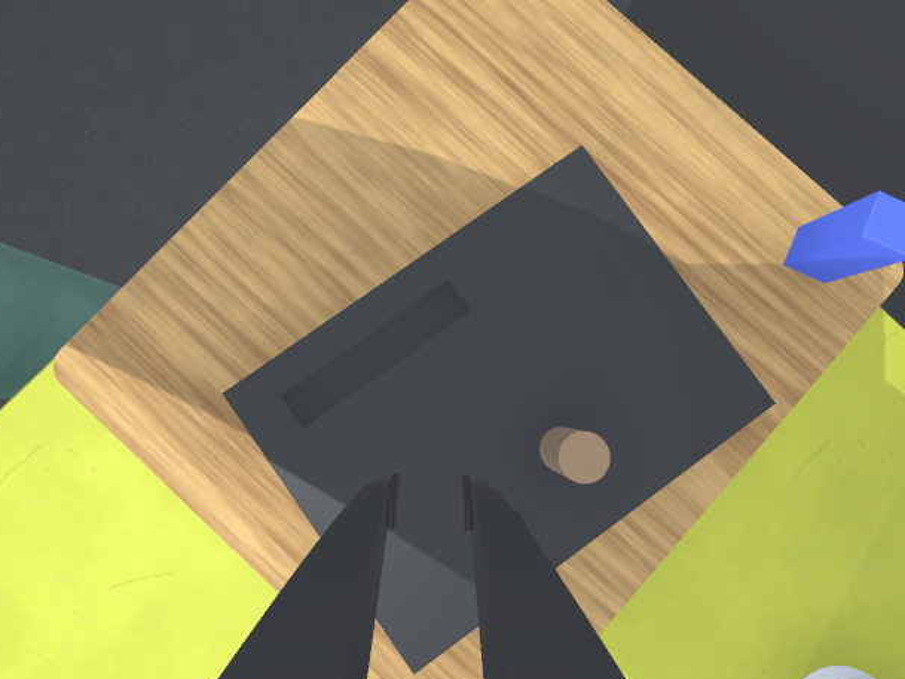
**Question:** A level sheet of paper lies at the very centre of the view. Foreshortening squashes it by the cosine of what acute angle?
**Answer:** about 7°

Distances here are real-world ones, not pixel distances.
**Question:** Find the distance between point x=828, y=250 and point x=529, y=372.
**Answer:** about 14.9 cm

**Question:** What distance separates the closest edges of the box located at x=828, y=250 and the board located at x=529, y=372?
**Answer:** about 5.5 cm

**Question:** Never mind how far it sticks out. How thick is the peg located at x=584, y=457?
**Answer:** about 2.1 cm

